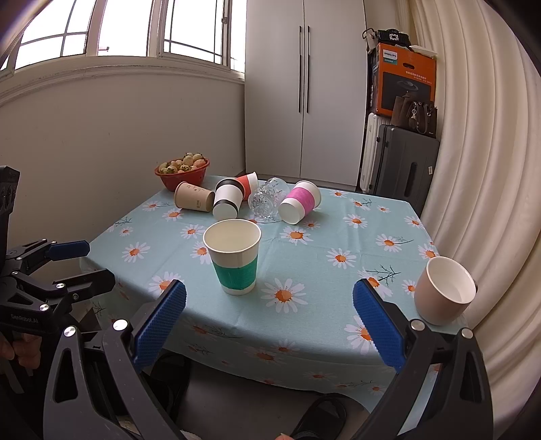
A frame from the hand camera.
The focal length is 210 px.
### I need the width of the pink-sleeved cup @ (305,197). Reply in plain English.
The pink-sleeved cup @ (305,197) is roughly 6.0 centimetres across.

### Tell me the distance between the tan cup @ (190,196) and the pink-sleeved cup @ (305,197). Reply in plain English.
The tan cup @ (190,196) and the pink-sleeved cup @ (305,197) are 26.8 centimetres apart.

### How far back from the lens is the black-banded white cup @ (230,190)? Reply in plain English.
The depth at the black-banded white cup @ (230,190) is 46.1 centimetres.

### For the pink-sleeved cup @ (305,197) and the beige cup @ (442,275), which is farther from the camera? Reply in plain English.
Looking at the pink-sleeved cup @ (305,197) and the beige cup @ (442,275), the one further back is the pink-sleeved cup.

